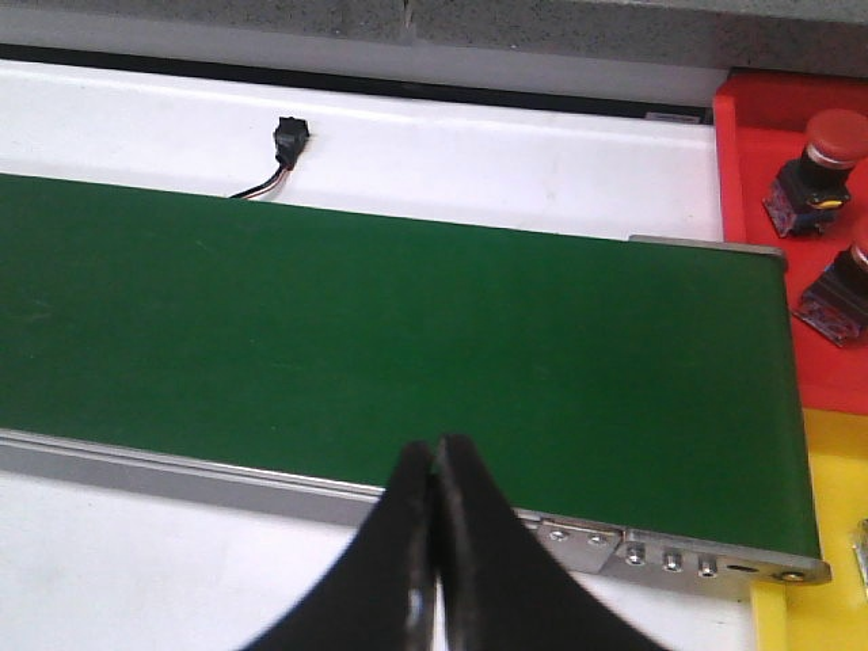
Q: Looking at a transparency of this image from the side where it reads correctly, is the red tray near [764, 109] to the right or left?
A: right
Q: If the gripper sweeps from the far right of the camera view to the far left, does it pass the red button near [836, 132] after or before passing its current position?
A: before
